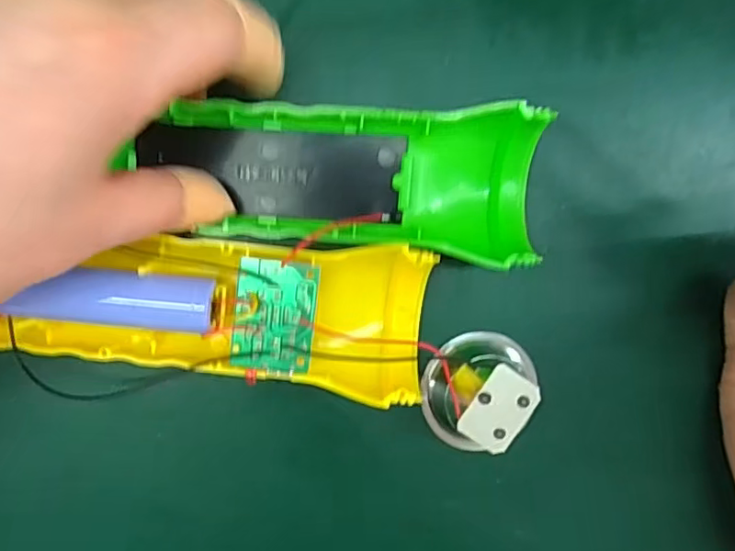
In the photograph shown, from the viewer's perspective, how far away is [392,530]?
0.225m

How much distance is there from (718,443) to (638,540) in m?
0.050

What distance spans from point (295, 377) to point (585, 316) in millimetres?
118

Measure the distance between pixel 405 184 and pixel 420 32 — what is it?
0.055 m

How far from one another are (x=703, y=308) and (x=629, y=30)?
0.361ft

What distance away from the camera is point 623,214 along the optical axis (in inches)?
8.96

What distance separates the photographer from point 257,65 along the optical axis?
0.535 ft

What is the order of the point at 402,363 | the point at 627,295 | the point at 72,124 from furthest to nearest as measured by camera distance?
the point at 627,295, the point at 402,363, the point at 72,124

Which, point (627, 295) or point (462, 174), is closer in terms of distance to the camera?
point (462, 174)

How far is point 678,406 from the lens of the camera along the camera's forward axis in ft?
0.788

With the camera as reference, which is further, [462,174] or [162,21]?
[462,174]

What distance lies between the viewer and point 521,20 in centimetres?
21.2

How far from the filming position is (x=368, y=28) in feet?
0.672

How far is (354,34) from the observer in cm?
20.4

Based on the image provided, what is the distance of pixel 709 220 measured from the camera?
23.2 cm

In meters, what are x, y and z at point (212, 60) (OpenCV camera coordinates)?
(-0.038, -0.053, 0.143)

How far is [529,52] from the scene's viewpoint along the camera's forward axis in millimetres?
215

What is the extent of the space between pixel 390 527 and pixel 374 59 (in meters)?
0.174

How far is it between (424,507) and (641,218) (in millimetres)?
139

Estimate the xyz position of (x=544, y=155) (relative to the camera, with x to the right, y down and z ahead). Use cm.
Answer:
(6.5, -4.4, 21.9)

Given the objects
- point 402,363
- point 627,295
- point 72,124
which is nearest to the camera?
point 72,124

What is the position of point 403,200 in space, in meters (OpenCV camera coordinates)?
(0.012, -0.026, 0.203)

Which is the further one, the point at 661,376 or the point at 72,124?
the point at 661,376
